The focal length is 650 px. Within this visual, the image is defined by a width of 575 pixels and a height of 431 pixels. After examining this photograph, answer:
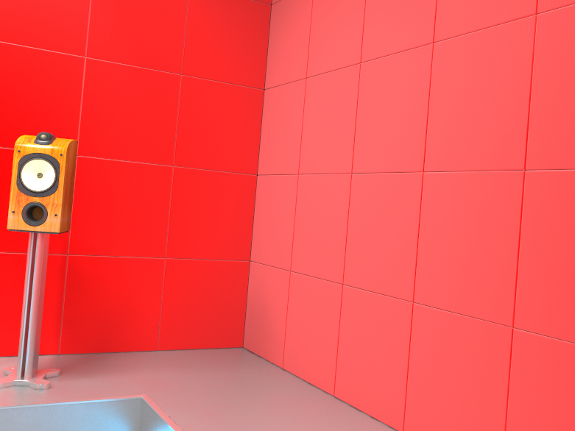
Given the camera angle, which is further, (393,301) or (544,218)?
(393,301)

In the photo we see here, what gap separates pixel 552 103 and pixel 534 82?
0.36ft

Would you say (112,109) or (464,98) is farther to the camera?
(112,109)

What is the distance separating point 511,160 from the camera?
2.08 m

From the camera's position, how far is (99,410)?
266 centimetres

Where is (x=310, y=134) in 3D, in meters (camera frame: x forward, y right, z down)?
(3.28, 0.12, -0.41)

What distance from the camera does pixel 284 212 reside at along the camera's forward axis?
3465mm

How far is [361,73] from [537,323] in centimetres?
141

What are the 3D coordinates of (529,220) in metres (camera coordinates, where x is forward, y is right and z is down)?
(2.00, 0.76, 0.02)

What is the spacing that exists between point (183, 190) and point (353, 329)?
4.32 ft

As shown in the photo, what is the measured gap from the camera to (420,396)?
240cm

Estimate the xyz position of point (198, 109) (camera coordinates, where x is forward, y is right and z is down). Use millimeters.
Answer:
(3614, -490, -583)

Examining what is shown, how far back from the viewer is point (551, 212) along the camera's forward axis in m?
1.93

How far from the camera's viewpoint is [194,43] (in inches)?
141

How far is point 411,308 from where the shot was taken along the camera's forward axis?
2.49 meters

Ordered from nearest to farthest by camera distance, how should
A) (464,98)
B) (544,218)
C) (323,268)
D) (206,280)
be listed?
(544,218)
(464,98)
(323,268)
(206,280)

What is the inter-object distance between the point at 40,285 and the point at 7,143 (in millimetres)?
791

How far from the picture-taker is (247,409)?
2.66 m

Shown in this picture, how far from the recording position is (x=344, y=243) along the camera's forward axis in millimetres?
2925

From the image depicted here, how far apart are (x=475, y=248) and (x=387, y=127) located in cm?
73

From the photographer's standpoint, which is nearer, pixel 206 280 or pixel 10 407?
pixel 10 407

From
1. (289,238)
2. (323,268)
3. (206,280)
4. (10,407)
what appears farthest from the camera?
(206,280)

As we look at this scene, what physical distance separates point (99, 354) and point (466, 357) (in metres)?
1.98
